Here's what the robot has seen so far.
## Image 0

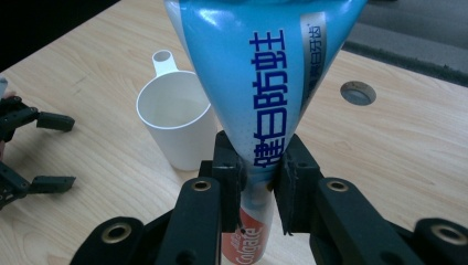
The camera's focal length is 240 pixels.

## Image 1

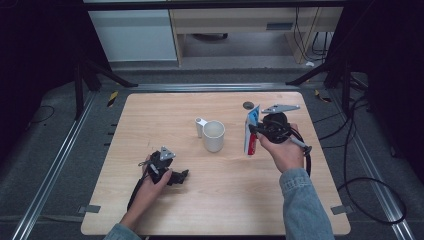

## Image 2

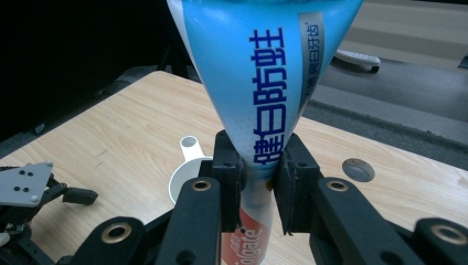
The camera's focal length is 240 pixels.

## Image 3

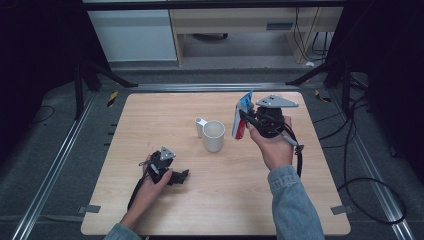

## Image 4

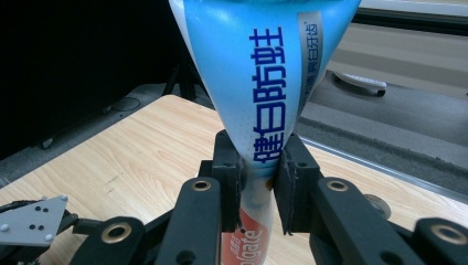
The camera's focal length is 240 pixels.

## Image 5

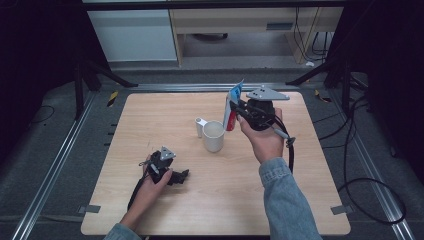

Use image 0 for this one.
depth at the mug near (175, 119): 28.7 centimeters
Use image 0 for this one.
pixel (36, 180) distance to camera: 25.3 centimeters
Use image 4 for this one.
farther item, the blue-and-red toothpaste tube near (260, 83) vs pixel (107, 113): pixel (107, 113)
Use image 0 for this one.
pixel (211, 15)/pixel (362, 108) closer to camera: pixel (211, 15)
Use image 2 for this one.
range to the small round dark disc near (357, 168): 39.2 centimeters
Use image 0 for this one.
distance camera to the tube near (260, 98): 6.8 centimeters
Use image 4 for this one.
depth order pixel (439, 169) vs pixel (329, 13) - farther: pixel (439, 169)
